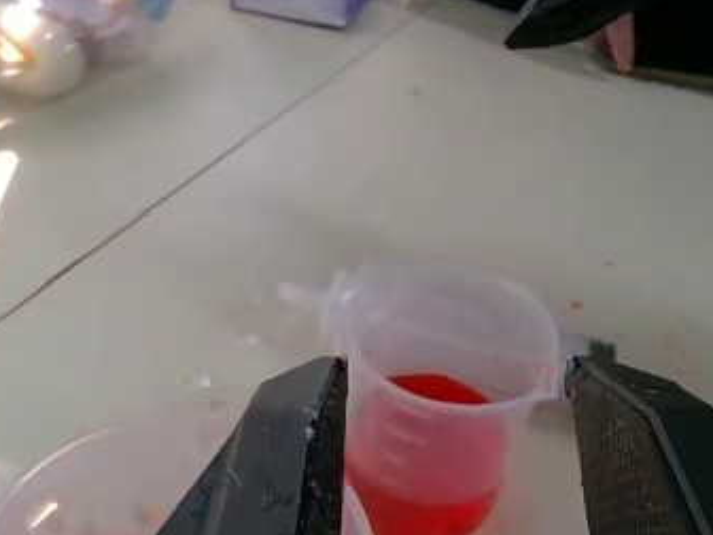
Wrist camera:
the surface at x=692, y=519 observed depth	7 centimeters
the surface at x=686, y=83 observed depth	68 centimeters
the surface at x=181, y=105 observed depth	56 centimeters
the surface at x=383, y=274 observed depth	32 centimeters
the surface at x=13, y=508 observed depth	22 centimeters
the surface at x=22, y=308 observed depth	40 centimeters
